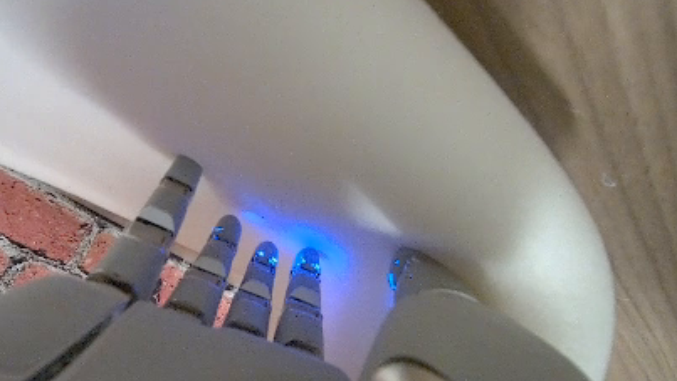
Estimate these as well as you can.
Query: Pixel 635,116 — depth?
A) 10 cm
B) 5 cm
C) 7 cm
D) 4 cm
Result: A)
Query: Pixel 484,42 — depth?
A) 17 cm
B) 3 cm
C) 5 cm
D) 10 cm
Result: D)
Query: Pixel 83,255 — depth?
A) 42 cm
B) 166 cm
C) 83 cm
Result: A)
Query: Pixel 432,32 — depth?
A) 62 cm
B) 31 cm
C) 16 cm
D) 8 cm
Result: D)
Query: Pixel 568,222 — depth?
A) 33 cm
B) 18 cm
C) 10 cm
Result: C)
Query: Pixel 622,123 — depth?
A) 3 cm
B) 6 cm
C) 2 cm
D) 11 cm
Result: D)
